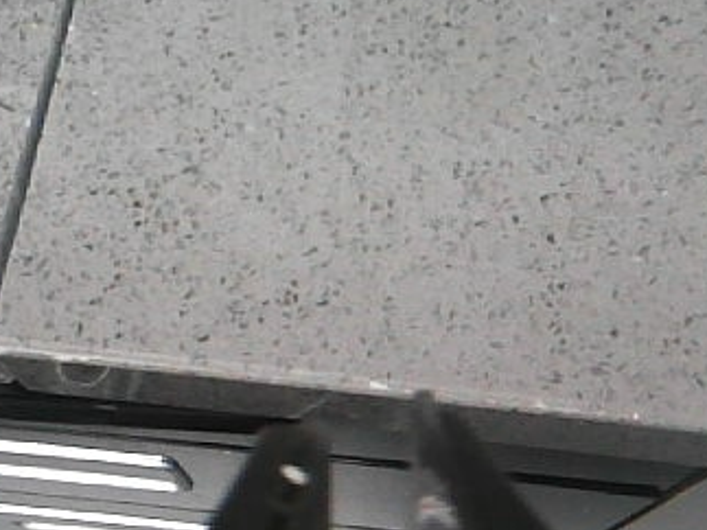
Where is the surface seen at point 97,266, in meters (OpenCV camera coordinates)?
(-0.065, 0.000, 0.272)

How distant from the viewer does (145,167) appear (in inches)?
11.10

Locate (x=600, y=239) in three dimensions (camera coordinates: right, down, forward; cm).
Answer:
(6.3, -0.6, 27.5)

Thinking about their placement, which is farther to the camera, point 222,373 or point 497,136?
point 497,136

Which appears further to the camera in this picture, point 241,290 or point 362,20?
point 362,20

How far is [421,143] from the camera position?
0.935 feet

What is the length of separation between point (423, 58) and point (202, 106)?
0.062m

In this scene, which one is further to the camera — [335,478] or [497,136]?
[335,478]

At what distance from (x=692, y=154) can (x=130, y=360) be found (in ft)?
0.506

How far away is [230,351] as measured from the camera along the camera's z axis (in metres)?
0.264

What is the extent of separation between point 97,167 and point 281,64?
0.057 m

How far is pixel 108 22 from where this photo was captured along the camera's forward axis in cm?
29.8

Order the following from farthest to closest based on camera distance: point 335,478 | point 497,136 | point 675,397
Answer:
point 335,478, point 497,136, point 675,397

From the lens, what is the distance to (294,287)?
0.270m

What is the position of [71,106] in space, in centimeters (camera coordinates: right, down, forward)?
(-7.6, -4.3, 28.9)

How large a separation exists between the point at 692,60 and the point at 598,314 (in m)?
0.080

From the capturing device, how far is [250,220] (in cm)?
27.7

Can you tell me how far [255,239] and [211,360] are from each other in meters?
0.033

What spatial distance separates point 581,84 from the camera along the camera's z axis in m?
0.292

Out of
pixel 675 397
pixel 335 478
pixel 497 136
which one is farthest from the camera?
pixel 335 478

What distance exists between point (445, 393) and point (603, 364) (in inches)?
1.53

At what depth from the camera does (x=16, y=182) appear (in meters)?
0.280

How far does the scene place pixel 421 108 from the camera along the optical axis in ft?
0.948
